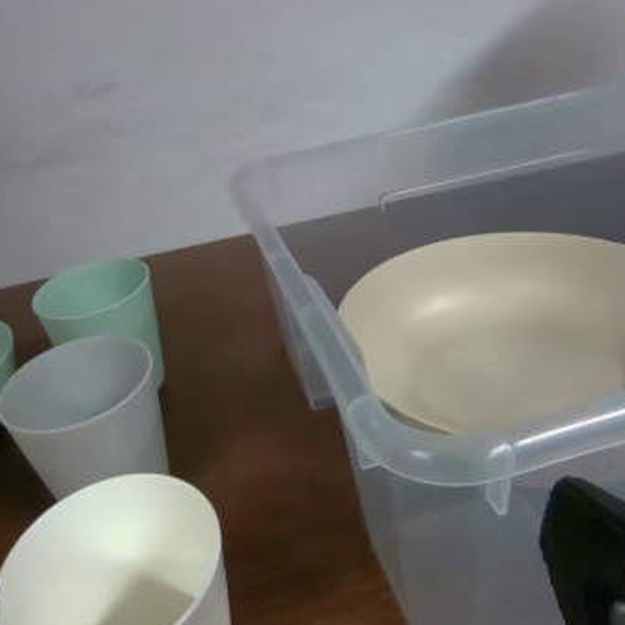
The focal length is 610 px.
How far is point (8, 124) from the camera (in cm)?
55.3
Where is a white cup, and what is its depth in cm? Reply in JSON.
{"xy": [79, 402], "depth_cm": 33.2}
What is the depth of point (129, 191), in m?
0.599
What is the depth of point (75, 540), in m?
0.238
